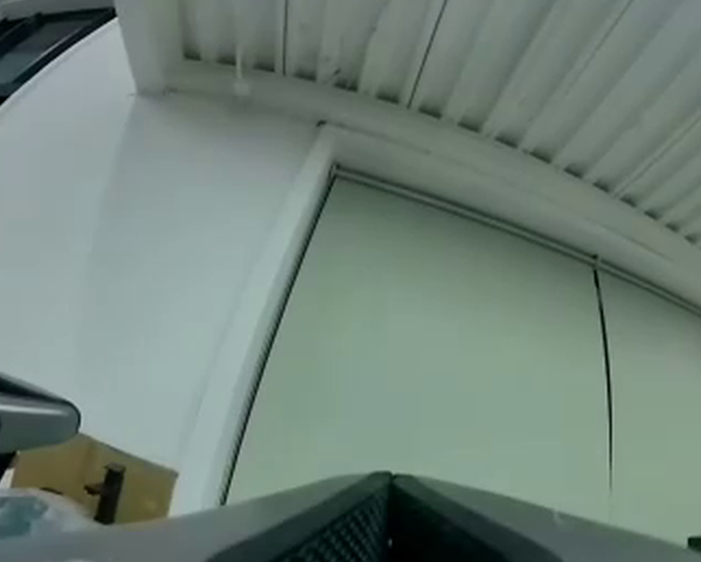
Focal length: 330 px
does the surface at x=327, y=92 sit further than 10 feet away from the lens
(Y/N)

N

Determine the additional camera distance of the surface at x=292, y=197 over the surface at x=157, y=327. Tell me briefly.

Roughly 1.0 feet farther from the camera.

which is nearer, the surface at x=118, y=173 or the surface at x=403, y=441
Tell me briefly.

Closer: the surface at x=403, y=441

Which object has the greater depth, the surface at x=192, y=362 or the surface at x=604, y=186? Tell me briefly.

That would be the surface at x=604, y=186.

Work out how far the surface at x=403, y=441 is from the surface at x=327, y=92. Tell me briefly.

About 5.7 feet.

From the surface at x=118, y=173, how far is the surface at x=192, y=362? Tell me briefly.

It's about 3.4 feet.

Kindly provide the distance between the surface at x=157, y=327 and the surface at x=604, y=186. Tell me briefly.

Close to 8.1 feet.

